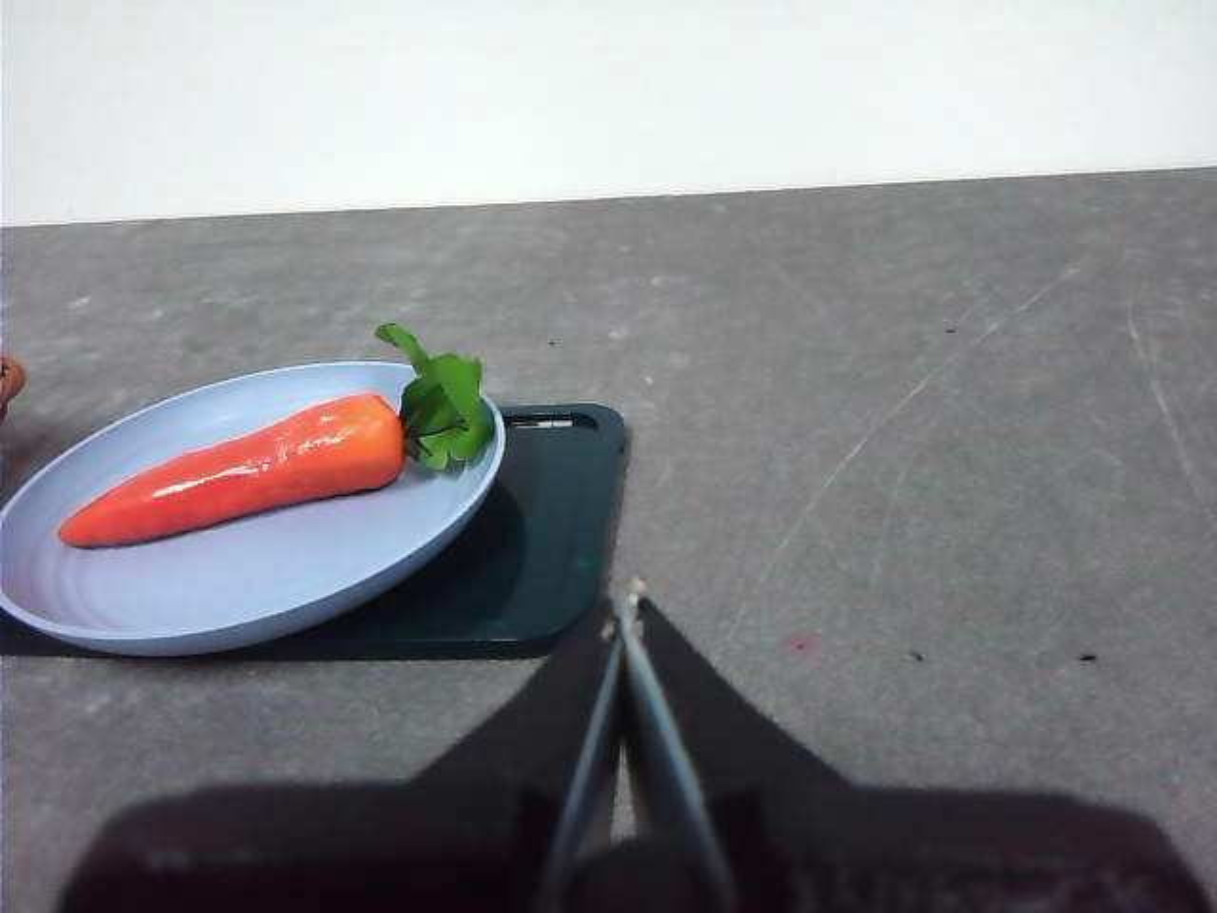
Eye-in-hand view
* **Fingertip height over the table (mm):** 125
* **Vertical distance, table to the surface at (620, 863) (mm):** 137
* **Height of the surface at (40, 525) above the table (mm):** 23
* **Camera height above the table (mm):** 217
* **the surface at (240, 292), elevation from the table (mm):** 0
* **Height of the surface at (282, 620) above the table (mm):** 26
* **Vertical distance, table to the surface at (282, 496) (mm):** 20
